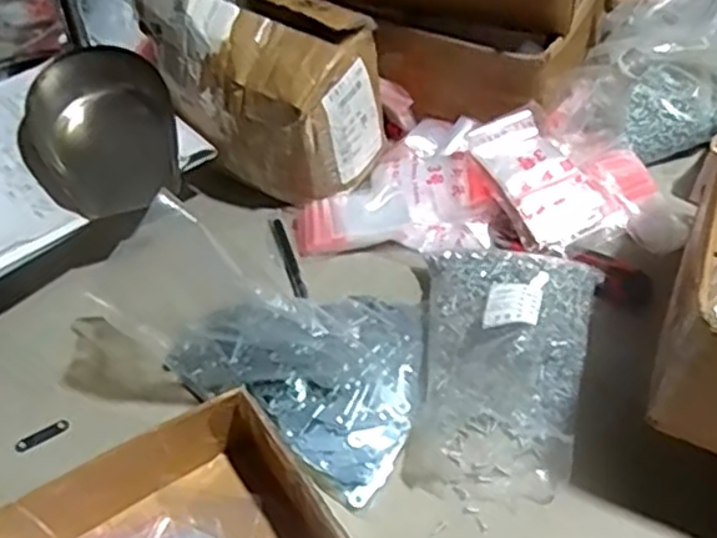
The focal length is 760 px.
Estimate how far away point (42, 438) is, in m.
0.626
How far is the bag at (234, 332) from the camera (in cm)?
66.1
